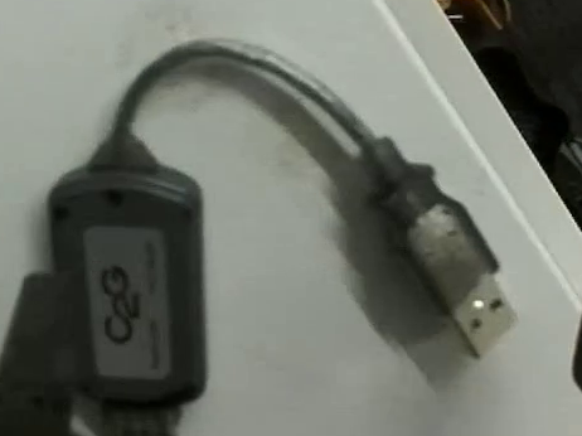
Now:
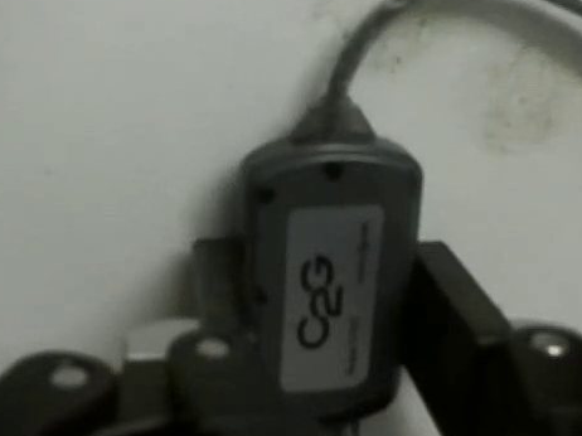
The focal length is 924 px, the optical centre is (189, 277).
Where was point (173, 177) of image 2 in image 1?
[18, 193]
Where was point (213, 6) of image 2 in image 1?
[38, 53]
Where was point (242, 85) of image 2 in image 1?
[68, 117]
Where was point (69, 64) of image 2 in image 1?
out of view
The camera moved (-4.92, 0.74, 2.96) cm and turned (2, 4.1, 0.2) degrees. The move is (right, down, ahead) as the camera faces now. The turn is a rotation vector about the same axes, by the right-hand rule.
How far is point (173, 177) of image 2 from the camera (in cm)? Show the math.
In image 1: (18, 193)
Lens distortion: small
Corrected for the turn = (18, 193) rotated by (-2, -4.1, -0.2) degrees = (-51, 225)
Disparity in x = -51 - 173 = -224 px
Pixels from centre = -51 - 189 = -240 px
Depth = (focal length × move right - pixels from centre × move ahead) / disparity = (924 × (-4.92) - (-240) × 2.96) / (-224) = (-4546.08 - (-710.4)) / (-224) = -3835.68 / (-224) = 17.1 cm
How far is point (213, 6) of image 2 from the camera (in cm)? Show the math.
In image 1: (38, 53)
Lens distortion: small
Corrected for the turn = (38, 53) rotated by (-2, -4.1, -0.2) degrees = (-30, 85)
Disparity in x = -30 - 213 = -243 px
Pixels from centre = -30 - 189 = -219 px
Depth = (focal length × move right - pixels from centre × move ahead) / disparity = (924 × (-4.92) - (-219) × 2.96) / (-243) = (-4546.08 - (-648.24)) / (-243) = -3897.84 / (-243) = 16.0 cm
